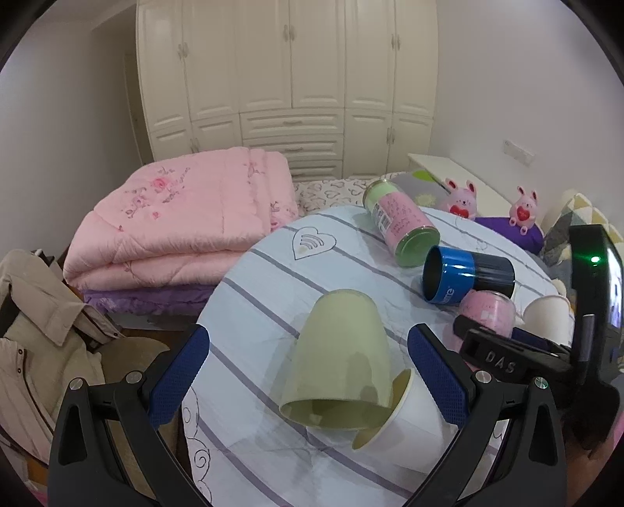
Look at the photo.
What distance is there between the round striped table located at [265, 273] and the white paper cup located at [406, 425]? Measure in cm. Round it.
23 cm or so.
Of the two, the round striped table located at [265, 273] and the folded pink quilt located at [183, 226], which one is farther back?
Probably the folded pink quilt.
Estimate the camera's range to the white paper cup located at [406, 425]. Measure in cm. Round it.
I'd estimate 10 cm.
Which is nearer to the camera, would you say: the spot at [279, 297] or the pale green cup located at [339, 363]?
I'd say the pale green cup located at [339, 363].
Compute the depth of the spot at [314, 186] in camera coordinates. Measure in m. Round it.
Around 1.46 m.
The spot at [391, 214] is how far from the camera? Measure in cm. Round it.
About 29 cm from the camera.
